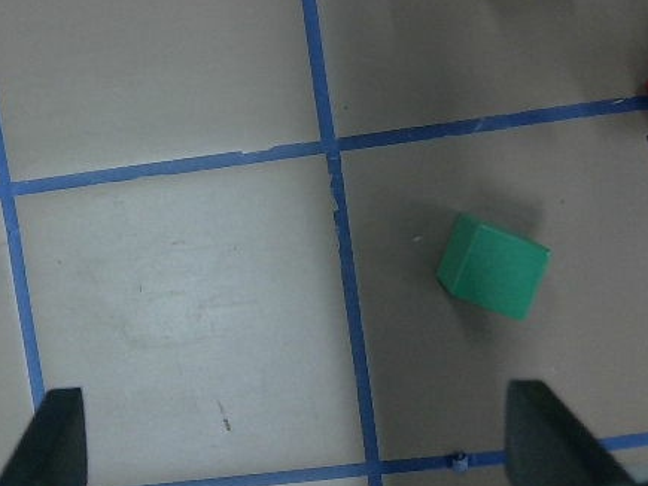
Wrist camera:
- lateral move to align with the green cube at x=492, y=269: right 6 inches
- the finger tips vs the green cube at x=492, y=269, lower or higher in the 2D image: lower
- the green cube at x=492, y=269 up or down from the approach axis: down
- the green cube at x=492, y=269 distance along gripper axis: 11 inches
